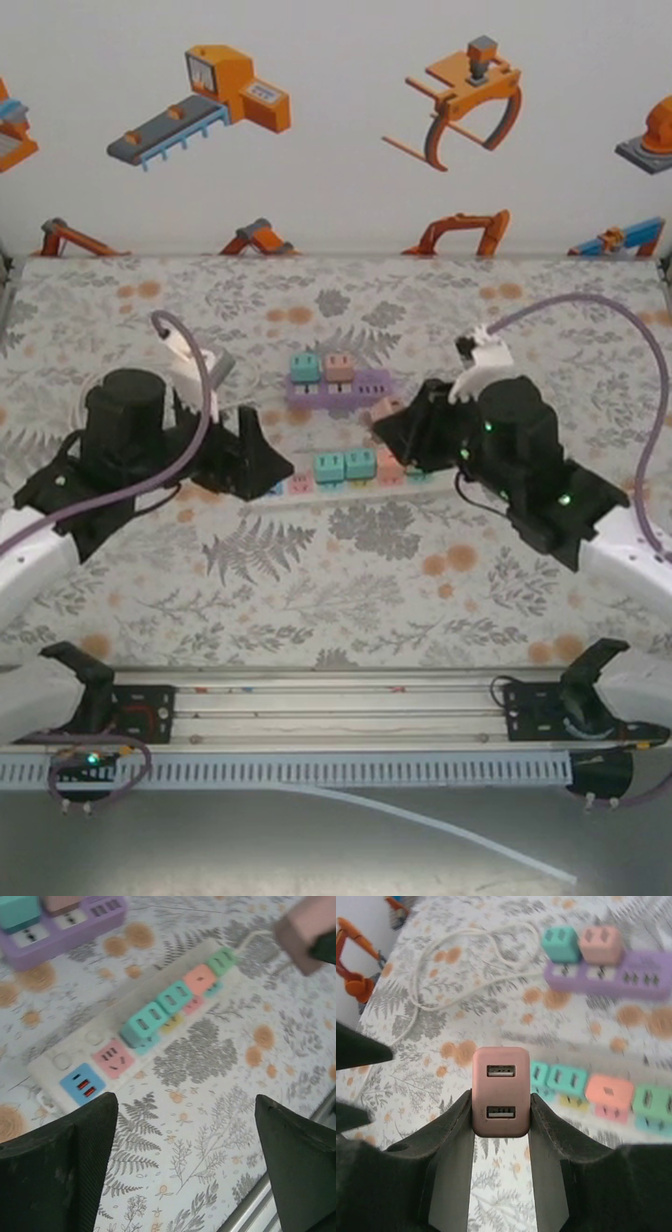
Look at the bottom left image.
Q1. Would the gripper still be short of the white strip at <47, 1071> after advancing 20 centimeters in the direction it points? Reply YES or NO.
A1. NO

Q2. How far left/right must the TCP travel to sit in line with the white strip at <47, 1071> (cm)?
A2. left 13.7 centimeters

